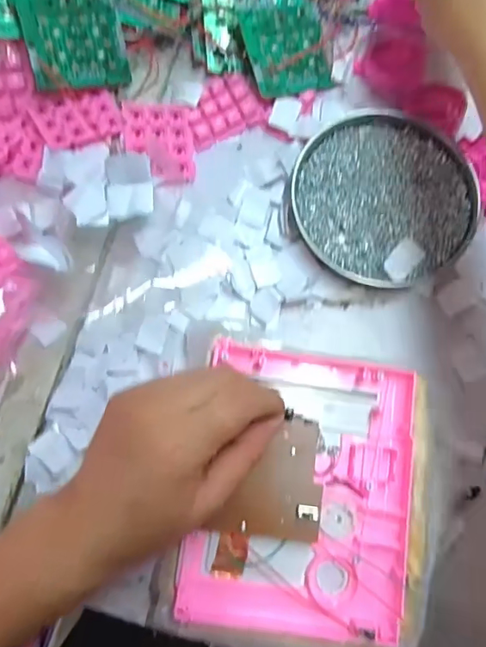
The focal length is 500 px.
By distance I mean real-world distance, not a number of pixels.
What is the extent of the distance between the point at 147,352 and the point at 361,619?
0.718ft

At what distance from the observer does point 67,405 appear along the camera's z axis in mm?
352

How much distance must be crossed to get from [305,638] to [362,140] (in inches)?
13.48

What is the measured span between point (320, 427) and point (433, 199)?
0.193 metres

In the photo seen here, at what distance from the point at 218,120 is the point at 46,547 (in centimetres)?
31.3

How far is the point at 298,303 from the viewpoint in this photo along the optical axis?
0.373m

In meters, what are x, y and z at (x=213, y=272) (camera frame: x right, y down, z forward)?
(-0.021, -0.038, 0.373)

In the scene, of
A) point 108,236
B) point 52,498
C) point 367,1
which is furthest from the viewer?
point 367,1

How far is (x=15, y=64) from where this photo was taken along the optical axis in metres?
0.366

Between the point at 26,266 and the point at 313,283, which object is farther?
the point at 313,283

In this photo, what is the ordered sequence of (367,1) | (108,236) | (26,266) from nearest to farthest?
(26,266)
(108,236)
(367,1)

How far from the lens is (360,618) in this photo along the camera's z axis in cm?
29.9

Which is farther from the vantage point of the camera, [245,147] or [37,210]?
[245,147]

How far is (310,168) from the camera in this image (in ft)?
1.260

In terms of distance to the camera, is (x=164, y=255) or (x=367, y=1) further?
(x=367, y=1)

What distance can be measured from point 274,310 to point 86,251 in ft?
0.466

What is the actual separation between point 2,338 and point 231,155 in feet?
0.703

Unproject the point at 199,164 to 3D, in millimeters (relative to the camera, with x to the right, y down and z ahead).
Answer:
(-33, -124, 392)

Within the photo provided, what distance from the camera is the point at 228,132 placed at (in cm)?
39.5

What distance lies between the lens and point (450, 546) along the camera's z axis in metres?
0.343

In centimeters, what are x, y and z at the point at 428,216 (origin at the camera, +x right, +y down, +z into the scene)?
(13.9, -8.0, 37.4)

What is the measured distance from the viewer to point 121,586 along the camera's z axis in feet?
1.126

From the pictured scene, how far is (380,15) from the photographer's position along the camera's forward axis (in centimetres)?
40.6
